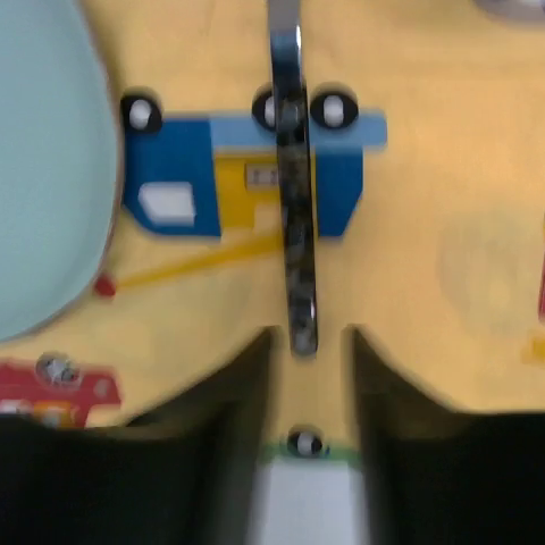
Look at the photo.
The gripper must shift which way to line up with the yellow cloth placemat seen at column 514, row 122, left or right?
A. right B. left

A

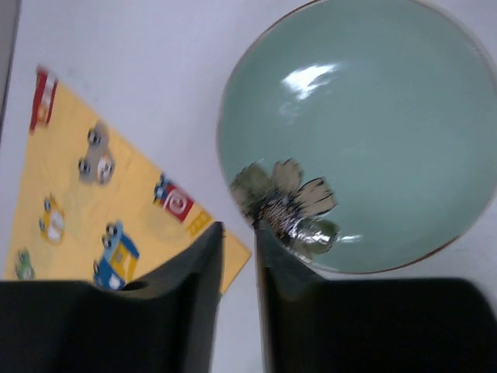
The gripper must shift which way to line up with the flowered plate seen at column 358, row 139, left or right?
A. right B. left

A

